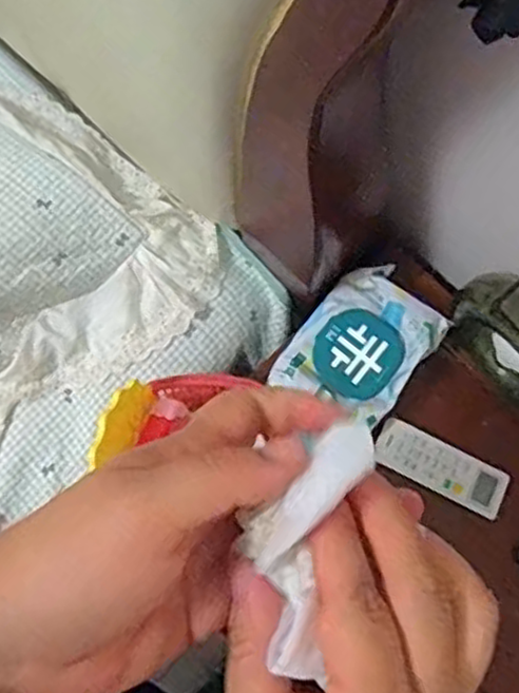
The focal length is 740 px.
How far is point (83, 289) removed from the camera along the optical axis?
80.2 cm

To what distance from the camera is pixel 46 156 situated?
30.83 inches

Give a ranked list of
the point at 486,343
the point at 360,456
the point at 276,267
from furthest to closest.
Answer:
the point at 276,267 > the point at 486,343 > the point at 360,456

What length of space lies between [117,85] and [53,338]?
0.943 feet

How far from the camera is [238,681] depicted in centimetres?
26.0

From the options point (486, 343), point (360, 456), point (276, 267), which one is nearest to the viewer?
point (360, 456)

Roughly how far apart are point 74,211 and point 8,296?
0.109m

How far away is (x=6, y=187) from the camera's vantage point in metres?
0.763

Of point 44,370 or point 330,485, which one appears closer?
point 330,485

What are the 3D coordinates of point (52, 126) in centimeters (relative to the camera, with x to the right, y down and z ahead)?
(-23.9, -25.6, 84.1)

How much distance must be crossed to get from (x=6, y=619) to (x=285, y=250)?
0.618 m

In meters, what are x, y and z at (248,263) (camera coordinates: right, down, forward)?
(-0.012, -0.096, 0.836)

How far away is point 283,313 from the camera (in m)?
0.851

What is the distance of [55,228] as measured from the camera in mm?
765

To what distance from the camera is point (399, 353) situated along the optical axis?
748mm

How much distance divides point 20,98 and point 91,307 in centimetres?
27.0

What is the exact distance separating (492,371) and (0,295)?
50.9cm

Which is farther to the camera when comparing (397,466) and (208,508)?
(397,466)

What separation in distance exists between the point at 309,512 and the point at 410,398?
0.602m

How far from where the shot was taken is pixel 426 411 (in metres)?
0.817

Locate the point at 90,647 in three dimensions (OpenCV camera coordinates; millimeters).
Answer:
(-53, 93, 249)

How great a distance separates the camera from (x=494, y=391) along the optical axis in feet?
2.588

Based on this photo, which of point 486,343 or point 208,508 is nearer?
point 208,508
